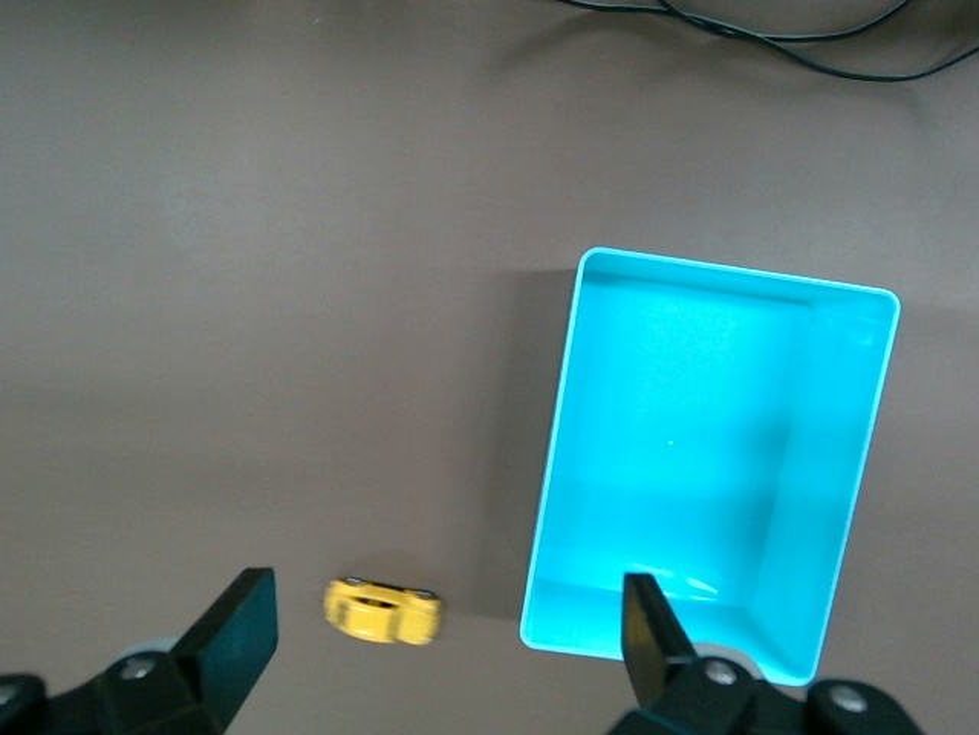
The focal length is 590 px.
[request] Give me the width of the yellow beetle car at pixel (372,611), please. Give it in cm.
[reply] Around 5.3 cm, I'd say.
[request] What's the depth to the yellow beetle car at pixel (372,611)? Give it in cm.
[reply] Somewhere near 55.4 cm.
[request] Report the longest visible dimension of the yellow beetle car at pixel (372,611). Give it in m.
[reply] close to 0.112 m
